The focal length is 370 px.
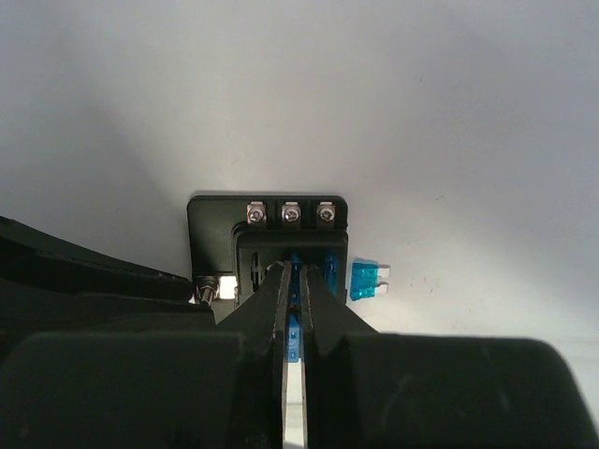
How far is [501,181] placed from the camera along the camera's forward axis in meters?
0.163

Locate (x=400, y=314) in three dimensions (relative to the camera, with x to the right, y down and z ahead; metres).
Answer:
(0.049, 0.044, 0.186)

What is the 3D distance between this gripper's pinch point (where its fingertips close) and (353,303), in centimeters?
4.9

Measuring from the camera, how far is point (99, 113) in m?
0.144

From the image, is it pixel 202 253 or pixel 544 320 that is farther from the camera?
pixel 544 320

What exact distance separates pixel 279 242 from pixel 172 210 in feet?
0.164

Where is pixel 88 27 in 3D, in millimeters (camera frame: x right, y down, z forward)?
(-79, -73, 134)

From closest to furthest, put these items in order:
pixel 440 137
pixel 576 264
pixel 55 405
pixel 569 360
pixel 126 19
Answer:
pixel 55 405
pixel 126 19
pixel 440 137
pixel 576 264
pixel 569 360

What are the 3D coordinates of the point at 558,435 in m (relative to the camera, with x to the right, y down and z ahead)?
(0.020, 0.016, 0.029)

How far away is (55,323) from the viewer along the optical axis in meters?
0.097

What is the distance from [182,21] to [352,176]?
0.089 m

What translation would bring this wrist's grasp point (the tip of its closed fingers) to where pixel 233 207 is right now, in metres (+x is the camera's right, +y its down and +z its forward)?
(-0.023, -0.026, 0.004)

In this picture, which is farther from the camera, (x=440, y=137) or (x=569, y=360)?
(x=569, y=360)

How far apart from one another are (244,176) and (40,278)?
0.263 feet

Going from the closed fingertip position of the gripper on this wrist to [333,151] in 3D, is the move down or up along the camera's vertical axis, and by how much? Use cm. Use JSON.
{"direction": "up", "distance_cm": 5.0}

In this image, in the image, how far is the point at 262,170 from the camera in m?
0.155

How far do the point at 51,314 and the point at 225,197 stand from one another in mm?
75

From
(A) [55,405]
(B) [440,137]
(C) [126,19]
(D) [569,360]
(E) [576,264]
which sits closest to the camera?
(A) [55,405]

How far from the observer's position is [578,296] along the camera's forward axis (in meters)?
0.187

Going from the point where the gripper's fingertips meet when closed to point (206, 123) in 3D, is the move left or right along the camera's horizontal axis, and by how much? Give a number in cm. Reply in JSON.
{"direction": "left", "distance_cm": 3.3}

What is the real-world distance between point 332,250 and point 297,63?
0.075m

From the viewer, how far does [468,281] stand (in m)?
0.181

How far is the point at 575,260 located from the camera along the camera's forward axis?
7.08 inches

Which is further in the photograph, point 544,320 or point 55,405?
point 544,320

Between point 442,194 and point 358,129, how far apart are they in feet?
0.159

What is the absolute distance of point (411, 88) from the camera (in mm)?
147

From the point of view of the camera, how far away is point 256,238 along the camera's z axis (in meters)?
0.149
